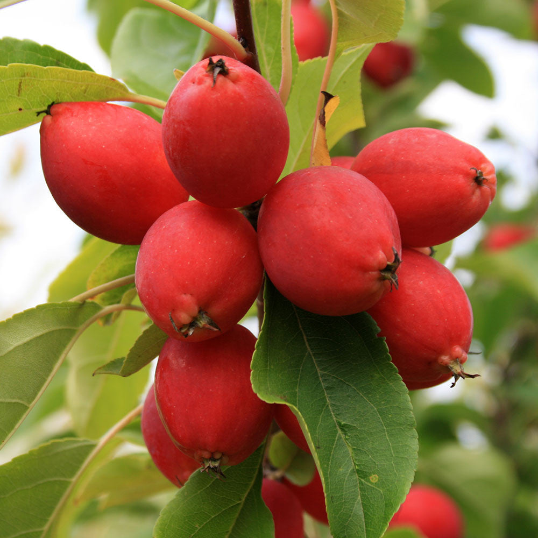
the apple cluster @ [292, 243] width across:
10.0 cm.
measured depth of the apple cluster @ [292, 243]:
21.8 cm.
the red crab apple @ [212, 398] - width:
3.0 cm.
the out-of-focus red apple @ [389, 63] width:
2.7 cm.
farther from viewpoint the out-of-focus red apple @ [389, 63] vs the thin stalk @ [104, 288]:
The out-of-focus red apple.
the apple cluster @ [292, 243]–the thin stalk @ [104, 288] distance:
7.0 cm.
